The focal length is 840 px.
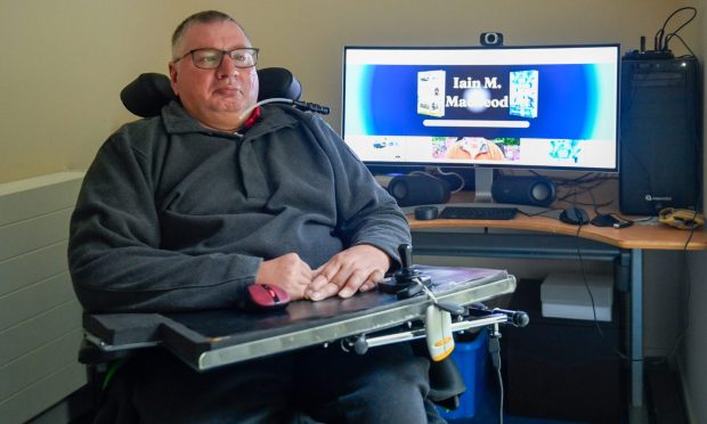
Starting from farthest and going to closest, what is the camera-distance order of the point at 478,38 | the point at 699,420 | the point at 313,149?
the point at 478,38, the point at 699,420, the point at 313,149

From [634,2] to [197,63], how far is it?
1.52 metres

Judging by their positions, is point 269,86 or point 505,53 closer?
point 269,86

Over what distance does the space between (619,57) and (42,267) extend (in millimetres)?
1790

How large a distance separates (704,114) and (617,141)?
0.25 metres

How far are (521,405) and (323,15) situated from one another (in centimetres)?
152

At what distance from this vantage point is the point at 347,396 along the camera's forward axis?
1493 millimetres

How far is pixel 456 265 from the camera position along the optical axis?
10.1 feet

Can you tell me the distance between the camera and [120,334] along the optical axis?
1.29m

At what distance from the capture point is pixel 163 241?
178 cm

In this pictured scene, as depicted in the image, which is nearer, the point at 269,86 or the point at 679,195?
the point at 269,86

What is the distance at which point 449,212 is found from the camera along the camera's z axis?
2.53 metres

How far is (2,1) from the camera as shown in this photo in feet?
7.76

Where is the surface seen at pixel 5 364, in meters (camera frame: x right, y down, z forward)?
(-0.94, 0.41, 2.27)

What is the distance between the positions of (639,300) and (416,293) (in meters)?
1.07

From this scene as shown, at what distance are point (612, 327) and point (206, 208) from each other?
1.35 m

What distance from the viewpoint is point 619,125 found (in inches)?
97.5

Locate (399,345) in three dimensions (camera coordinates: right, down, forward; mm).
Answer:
(88, 254, 1587)

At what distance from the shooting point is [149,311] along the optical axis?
1514 millimetres

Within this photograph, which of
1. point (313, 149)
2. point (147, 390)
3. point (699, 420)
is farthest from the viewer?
point (699, 420)

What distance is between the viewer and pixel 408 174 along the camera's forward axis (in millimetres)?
2738

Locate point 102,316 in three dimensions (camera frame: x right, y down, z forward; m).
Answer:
(-0.42, 0.18, 1.41)
